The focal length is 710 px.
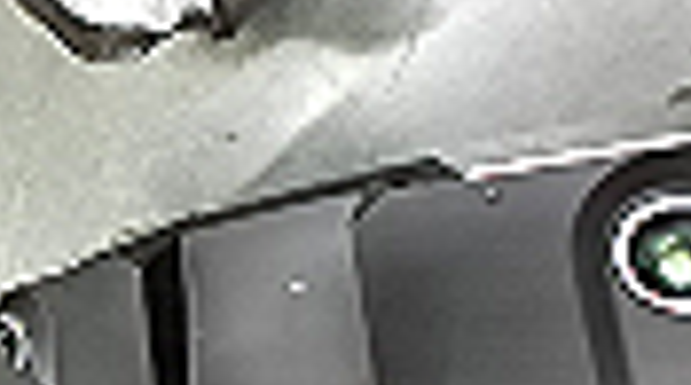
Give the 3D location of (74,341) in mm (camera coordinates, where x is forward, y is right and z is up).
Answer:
(581, -230, -128)

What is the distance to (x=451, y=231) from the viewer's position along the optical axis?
0.407 metres

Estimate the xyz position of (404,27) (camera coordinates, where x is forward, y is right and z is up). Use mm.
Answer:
(699, 55, 160)

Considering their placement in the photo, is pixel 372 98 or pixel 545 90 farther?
pixel 372 98

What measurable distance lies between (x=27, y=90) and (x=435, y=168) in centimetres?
77.0

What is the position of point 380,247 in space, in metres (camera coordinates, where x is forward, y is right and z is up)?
(0.431, 0.020, -0.033)

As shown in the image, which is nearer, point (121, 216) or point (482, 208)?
point (482, 208)

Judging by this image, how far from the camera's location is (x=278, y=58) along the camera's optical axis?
2.528ft

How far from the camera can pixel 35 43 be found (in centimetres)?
97.9

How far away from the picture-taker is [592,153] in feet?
1.207

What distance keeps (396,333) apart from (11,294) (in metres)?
0.387

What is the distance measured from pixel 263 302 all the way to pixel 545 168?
241 mm

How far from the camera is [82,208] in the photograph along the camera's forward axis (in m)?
0.960

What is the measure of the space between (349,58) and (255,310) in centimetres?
30.7

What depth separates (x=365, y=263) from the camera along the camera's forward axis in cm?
43.6

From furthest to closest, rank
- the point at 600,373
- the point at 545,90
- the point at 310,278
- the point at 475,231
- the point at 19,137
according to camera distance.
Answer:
the point at 19,137
the point at 545,90
the point at 310,278
the point at 475,231
the point at 600,373

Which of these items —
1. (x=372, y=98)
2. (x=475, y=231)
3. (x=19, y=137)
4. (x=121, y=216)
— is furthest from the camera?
(x=19, y=137)

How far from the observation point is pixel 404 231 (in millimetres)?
423

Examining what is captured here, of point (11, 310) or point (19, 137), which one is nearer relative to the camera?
point (11, 310)

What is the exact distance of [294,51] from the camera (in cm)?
75.9

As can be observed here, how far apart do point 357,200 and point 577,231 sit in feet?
0.544

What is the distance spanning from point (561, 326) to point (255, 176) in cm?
48.2

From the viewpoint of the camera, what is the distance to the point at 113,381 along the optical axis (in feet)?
1.815
